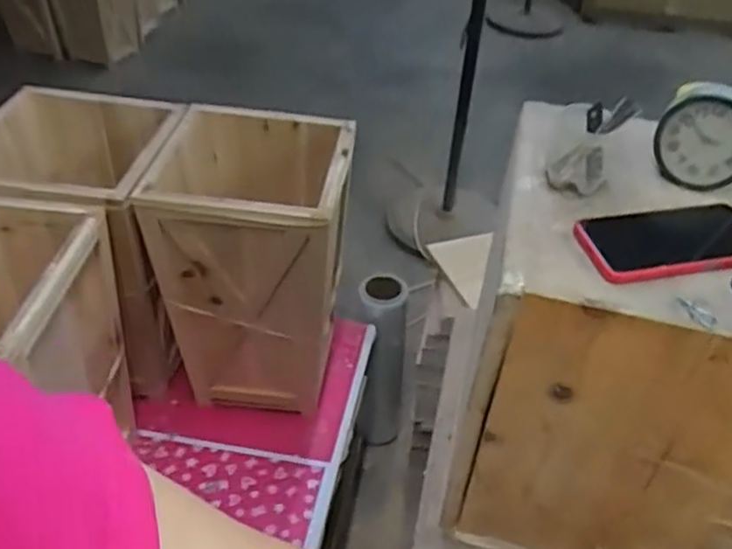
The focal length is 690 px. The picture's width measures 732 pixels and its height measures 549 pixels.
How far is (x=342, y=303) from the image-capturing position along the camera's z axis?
1421mm

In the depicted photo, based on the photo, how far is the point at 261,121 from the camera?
1.032 metres

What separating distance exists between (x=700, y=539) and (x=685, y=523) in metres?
0.030

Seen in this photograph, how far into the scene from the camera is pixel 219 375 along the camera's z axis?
1.128 m

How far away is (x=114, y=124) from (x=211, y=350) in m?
0.370

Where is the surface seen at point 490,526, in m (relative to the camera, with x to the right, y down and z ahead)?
(0.135, 0.274, 0.742)

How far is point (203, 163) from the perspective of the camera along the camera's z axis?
1042 mm

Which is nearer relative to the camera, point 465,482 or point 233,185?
point 465,482

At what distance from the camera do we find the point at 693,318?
520mm

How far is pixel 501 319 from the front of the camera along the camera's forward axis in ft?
1.833

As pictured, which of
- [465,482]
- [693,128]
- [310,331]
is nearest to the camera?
[693,128]

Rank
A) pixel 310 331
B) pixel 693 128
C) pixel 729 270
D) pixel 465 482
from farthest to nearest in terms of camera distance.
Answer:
pixel 310 331 > pixel 465 482 > pixel 693 128 > pixel 729 270

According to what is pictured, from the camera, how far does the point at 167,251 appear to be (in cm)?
93.9

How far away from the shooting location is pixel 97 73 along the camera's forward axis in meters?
2.547

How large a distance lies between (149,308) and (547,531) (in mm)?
656

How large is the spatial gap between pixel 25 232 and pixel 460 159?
1.447 meters

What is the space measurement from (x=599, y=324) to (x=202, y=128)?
687mm

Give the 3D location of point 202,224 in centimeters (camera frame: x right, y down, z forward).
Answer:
(-21.0, -6.5, 90.0)

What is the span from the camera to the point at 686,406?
21.63 inches

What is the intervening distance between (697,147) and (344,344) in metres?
0.791

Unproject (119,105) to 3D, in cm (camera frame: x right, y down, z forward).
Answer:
(-35.1, -24.1, 100.7)

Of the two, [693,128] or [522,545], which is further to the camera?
[522,545]
